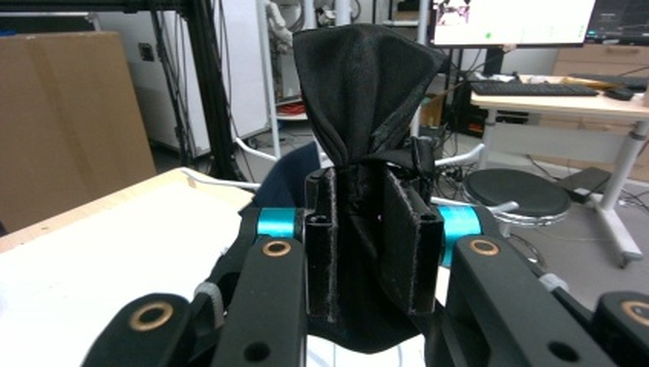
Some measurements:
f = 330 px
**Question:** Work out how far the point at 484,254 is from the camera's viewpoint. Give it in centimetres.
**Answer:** Around 6.7 cm.

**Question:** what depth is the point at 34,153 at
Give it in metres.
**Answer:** Around 1.586 m.

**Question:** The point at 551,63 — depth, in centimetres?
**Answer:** Around 207.9 cm.

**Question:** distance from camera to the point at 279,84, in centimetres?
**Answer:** Around 322.9 cm.

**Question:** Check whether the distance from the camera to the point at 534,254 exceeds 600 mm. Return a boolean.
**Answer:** True

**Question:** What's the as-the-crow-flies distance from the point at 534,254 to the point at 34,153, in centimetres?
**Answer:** Around 226.0 cm.

